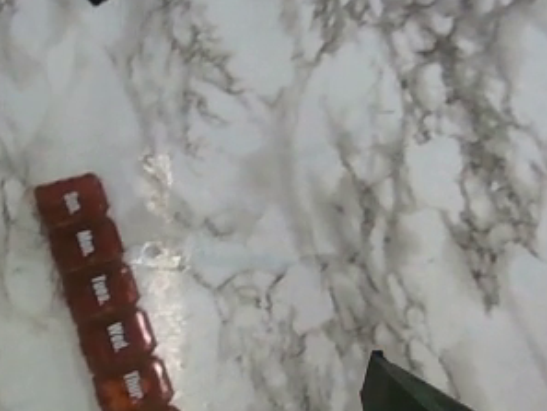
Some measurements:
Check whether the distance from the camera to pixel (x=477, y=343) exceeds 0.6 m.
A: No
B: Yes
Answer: A
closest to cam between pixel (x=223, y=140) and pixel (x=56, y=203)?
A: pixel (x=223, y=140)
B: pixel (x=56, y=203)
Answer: B
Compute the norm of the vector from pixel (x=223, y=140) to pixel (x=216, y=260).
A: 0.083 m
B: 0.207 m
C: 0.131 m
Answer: A
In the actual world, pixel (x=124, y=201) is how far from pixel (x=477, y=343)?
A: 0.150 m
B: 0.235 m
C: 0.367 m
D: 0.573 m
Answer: B
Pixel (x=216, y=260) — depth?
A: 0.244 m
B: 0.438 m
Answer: B
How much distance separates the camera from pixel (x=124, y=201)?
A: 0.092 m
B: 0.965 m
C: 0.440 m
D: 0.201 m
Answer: C
